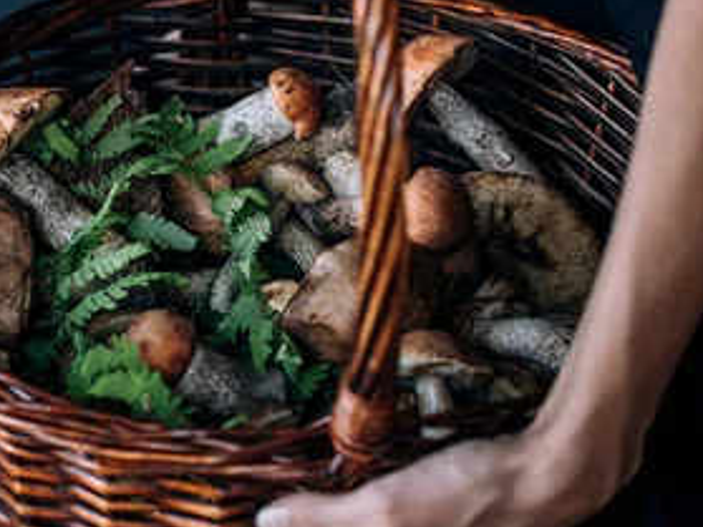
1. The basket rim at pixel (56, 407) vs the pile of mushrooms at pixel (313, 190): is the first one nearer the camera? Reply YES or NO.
YES
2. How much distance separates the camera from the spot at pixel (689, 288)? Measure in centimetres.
99.5 cm
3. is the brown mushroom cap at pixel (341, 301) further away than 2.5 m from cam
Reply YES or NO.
NO
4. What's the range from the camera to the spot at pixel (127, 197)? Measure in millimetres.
1251 mm
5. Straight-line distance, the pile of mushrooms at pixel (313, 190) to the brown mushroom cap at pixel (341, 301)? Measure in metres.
0.121 m
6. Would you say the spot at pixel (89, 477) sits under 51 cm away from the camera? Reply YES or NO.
NO
